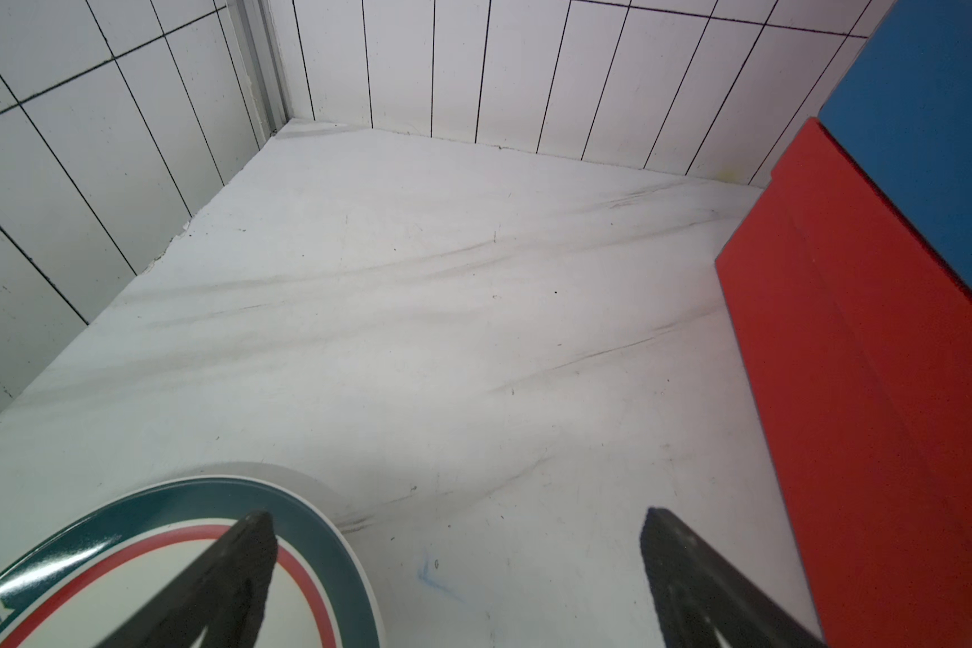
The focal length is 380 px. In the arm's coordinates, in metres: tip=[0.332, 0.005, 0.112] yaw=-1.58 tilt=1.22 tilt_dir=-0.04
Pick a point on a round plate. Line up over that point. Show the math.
Round plate: pixel (71, 590)
Spot straight below the gripper: (422, 596)
Gap right in the picture ~ -0.144 m
Gap up in the picture ~ -0.001 m
Picture right, in the arm's axes = (cos(yaw), sin(yaw)) = (cos(-1.58), sin(-1.58)) = (-0.009, -1.000)
Picture up, in the arm's axes = (-sin(yaw), cos(yaw)) = (1.000, -0.009)
Move = gap right * picture right + gap up * picture up = -0.144 * (-0.009, -1.000) + (-0.001) * (1.000, -0.009) = (0.000, 0.144) m
Goal = tip + move = (0.332, 0.005) + (0.000, 0.144) = (0.332, 0.149) m
Distance to move = sqrt(0.000**2 + 0.144**2) = 0.144 m
Lined up before moving (within 0.02 m)? 0.144 >= 0.02, so no
